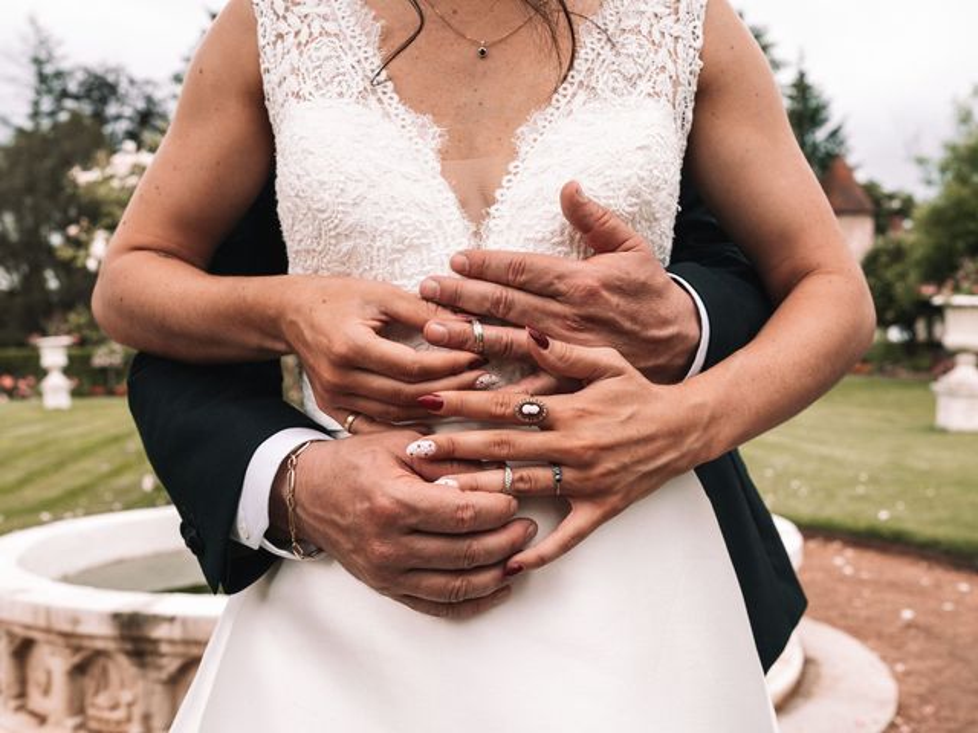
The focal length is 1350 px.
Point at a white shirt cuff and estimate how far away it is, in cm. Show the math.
Position in the image: (263, 487)
Edge pixels: (245, 545), (289, 428)
Size in the image = √((289 − 245)² + (545 − 428)²) = 125 px
Physical size ≈ 8.9 cm
Distance from the camera = focal length × physical size / size in the image = 1350 × 8.9 / 125 = 96.1 cm
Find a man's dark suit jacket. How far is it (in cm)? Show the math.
Position in the image: (252, 411)
Edge pixels: (133, 411), (738, 457)
Size in the image = √((738 − 133)² + (457 − 411)²) = 607 px
Physical size ≈ 45.6 cm
Distance from the camera = focal length × physical size / size in the image = 1350 × 45.6 / 607 = 101.4 cm
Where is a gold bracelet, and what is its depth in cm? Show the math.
Position in the image: (291, 501)
Edge pixels: (294, 451), (300, 559)
Size in the image = √((300 − 294)² + (559 − 451)²) = 108 px
Physical size ≈ 7.6 cm
Distance from the camera = focal length × physical size / size in the image = 1350 × 7.6 / 108 = 95.0 cm
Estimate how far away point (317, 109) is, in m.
0.990
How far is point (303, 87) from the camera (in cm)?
99.6
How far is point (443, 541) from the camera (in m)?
0.894
